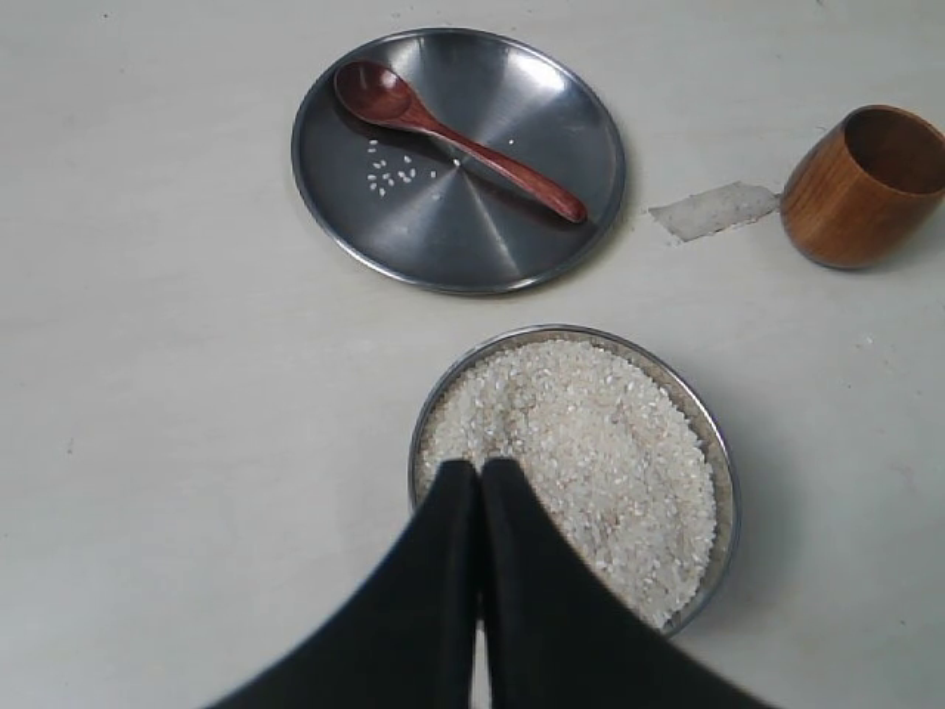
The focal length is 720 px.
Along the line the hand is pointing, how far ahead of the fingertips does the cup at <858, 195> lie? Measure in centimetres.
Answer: 29.7 centimetres
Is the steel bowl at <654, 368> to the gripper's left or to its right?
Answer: right
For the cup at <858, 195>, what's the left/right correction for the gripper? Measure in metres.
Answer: right 0.210 metres
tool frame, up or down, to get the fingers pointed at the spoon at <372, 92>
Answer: up
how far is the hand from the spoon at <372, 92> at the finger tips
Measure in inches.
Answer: 15.1 inches
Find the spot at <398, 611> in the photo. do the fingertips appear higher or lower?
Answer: higher
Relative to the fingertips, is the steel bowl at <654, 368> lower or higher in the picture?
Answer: higher
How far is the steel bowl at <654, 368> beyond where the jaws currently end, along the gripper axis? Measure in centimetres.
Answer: 20.4 centimetres
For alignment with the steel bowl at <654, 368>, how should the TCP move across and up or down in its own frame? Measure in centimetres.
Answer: right 8.3 centimetres and down 6.5 centimetres
